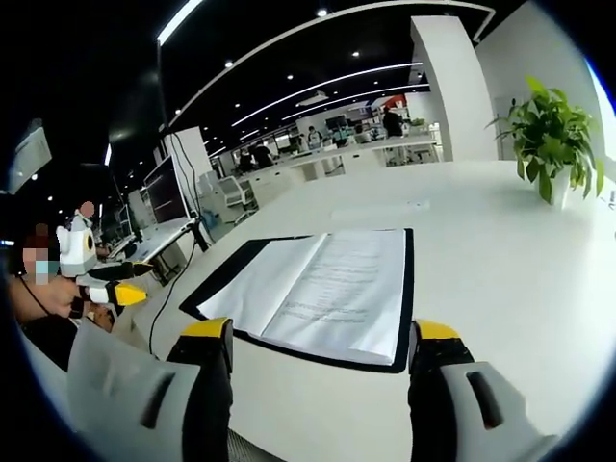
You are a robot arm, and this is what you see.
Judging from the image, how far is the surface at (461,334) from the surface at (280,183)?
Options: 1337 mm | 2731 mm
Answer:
2731 mm
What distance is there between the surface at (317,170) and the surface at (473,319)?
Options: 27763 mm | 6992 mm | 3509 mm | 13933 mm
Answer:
3509 mm
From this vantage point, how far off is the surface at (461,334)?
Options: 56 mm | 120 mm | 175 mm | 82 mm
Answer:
175 mm
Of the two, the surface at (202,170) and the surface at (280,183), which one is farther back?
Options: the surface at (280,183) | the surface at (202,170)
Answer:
the surface at (202,170)
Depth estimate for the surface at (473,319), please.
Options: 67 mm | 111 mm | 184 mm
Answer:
184 mm
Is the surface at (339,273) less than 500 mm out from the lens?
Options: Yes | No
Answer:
Yes
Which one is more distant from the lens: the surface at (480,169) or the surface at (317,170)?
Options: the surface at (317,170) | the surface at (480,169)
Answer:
the surface at (317,170)
